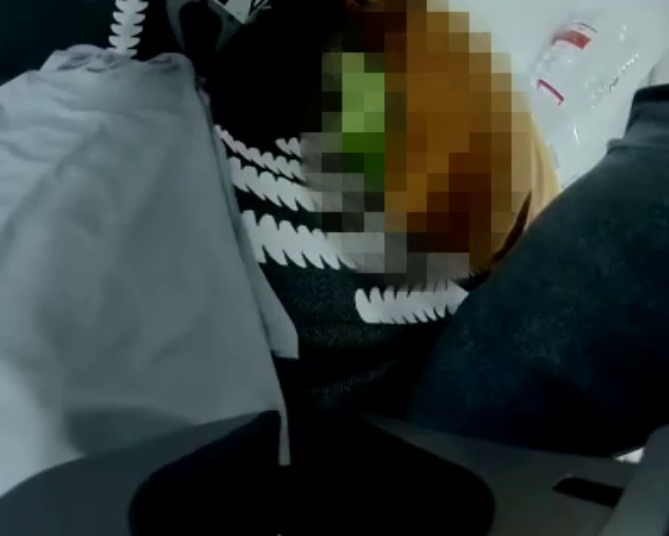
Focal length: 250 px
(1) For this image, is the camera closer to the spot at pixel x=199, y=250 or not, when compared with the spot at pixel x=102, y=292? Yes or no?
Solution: no
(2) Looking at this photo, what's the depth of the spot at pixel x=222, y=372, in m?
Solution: 0.107 metres
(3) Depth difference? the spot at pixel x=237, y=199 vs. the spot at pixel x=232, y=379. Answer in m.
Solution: 0.081 metres
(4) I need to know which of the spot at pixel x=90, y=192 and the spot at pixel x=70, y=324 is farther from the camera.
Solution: the spot at pixel x=90, y=192
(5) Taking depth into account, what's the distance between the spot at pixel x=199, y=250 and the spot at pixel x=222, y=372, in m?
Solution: 0.076 metres
